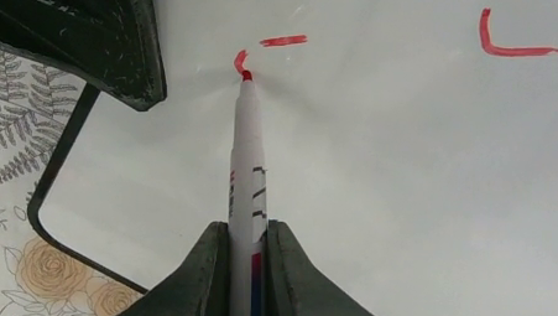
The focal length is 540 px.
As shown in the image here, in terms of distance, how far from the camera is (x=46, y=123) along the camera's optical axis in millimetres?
292

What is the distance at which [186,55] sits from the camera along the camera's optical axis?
175 mm

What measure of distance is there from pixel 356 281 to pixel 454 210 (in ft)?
0.21

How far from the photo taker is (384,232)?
218 mm

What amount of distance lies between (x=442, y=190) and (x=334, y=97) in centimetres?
5.5

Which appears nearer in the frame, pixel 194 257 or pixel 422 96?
pixel 194 257

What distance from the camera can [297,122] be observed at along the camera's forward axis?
18.7cm

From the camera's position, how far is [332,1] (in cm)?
15.3

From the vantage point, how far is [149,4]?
0.513 feet

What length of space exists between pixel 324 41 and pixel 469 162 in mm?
67

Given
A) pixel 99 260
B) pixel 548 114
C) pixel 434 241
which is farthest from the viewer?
pixel 99 260

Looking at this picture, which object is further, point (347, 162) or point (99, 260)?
point (99, 260)

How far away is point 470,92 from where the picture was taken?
166 mm

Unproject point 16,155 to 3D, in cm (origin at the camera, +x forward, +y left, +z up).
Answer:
(28.8, 14.5, 0.1)

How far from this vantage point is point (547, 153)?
17.7cm

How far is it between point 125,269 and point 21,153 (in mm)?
87

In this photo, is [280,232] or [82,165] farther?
[82,165]

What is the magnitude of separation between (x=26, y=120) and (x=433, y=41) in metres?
0.23

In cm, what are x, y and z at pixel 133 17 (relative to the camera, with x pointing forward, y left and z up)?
(15.6, 4.3, 4.1)

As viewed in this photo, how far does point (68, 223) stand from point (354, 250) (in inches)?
5.51

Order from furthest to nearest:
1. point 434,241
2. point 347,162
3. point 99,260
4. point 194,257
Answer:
point 99,260 → point 434,241 → point 347,162 → point 194,257

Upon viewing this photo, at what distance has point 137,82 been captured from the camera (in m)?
0.18

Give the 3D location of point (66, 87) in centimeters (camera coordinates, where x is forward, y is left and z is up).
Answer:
(29.4, 12.0, 4.0)
